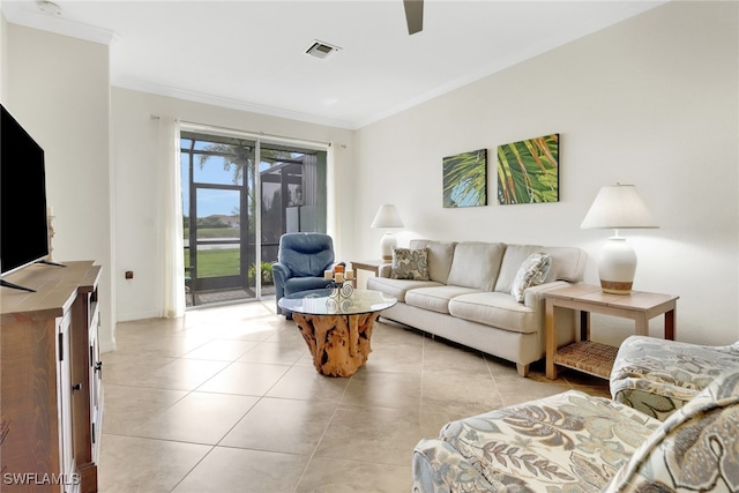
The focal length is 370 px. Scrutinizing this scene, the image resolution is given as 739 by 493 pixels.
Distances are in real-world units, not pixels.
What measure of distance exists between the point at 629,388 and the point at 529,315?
3.99 ft

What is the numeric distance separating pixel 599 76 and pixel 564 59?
14.8 inches

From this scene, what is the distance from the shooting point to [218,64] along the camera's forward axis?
12.1ft

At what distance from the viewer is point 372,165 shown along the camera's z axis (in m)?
5.48

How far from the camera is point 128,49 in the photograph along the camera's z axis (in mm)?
3361

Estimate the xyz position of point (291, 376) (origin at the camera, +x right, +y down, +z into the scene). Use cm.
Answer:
(-56, 93, 262)

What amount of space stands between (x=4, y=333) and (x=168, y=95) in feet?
13.9

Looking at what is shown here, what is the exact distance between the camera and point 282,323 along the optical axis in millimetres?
4051

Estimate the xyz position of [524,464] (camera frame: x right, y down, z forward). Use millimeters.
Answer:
(394, 554, 933)

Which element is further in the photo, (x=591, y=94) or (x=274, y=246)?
(x=274, y=246)

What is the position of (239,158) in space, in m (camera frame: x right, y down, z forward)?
(-1.77, -1.20, 5.02)

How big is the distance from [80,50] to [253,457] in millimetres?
3457

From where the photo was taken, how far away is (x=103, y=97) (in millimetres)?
3131

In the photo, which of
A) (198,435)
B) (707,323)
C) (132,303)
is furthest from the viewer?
(132,303)

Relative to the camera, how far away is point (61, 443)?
1.04 metres

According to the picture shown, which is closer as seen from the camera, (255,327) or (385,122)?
(255,327)

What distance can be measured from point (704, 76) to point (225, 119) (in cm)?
472

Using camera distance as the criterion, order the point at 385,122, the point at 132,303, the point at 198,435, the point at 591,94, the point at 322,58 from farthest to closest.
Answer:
the point at 385,122 > the point at 132,303 > the point at 322,58 > the point at 591,94 > the point at 198,435

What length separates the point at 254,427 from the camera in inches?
77.3

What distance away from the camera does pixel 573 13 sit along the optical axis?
9.25 feet

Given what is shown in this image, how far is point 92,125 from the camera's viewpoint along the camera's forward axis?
3.10 meters

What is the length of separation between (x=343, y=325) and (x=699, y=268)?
2.43 metres

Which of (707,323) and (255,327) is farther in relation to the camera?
(255,327)
